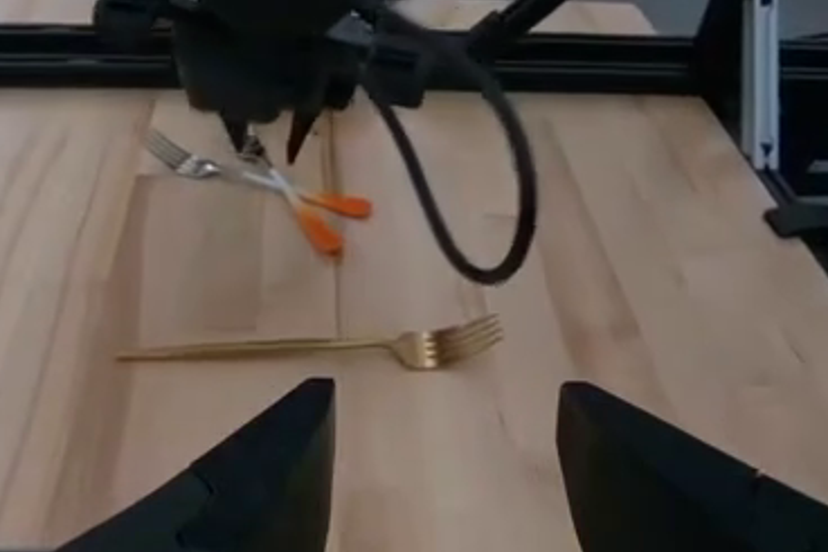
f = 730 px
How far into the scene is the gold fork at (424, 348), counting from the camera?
Approximately 421 millimetres.
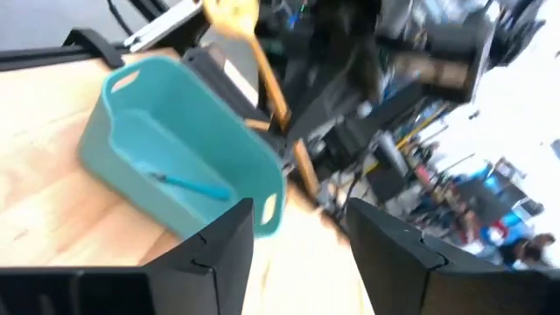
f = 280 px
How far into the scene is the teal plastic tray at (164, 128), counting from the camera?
Approximately 360 millimetres.
